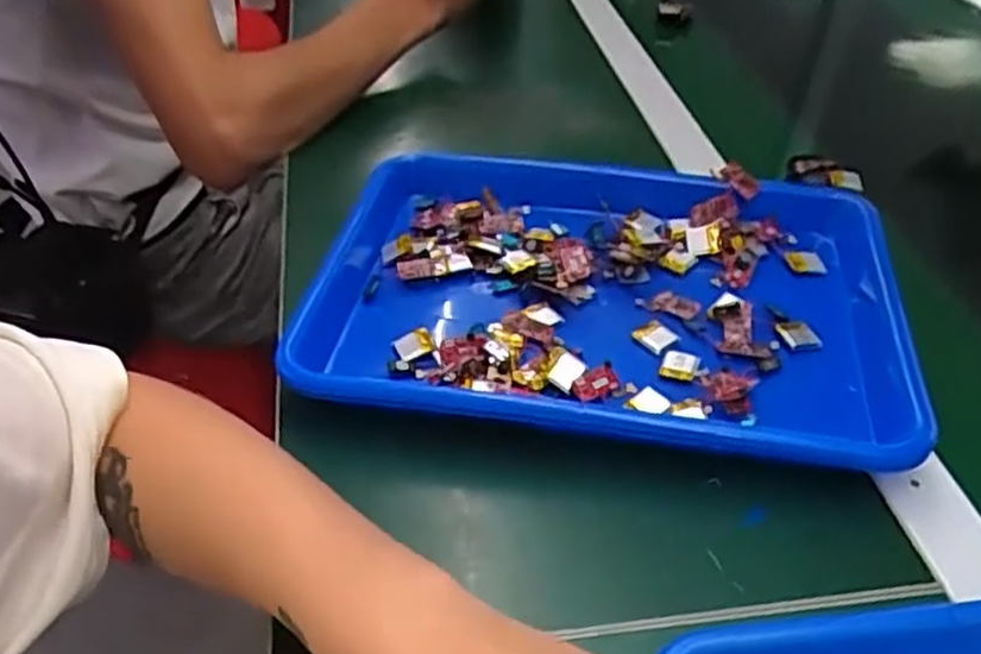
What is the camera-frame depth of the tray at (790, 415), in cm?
48.9
